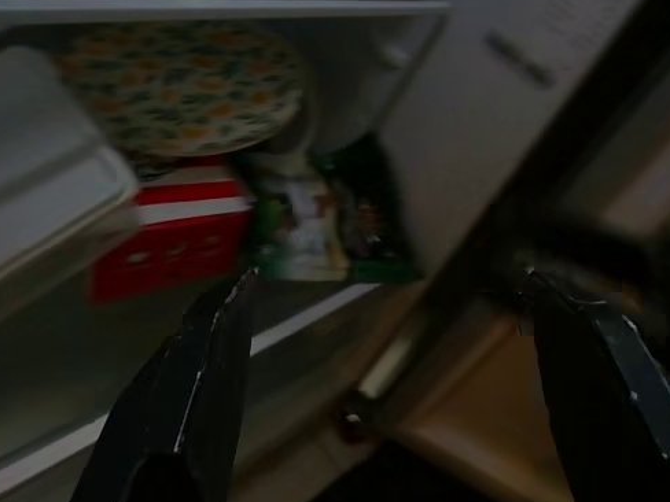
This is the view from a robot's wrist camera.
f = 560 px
- At what distance from the camera does point (190, 132) appear? A rough figure will do. Reply in plain English.
- Depth: 484mm.
- What's the depth to point (117, 157)? A rough figure will do. Reply in plain English.
- About 379mm from the camera.
- does point (400, 104) sit closer to the lens than point (210, 196) does
(Y/N)
- N.
- So how far away from us is point (394, 34) in this picture? A rough figure will do. Reply in plain English.
- 541mm or so.
- i need the depth for point (201, 209)
A rough figure will do. Reply in plain English.
- Somewhere near 461mm.
- How far away does point (461, 39) sit from the point where this was shot? A rough figure will do. Reply in plain English.
- Approximately 507mm.
- Based on this photo, what's the distance between point (190, 132) and point (117, 157)? A rough figure will do. Reply in plain English.
- Straight line: 114mm.
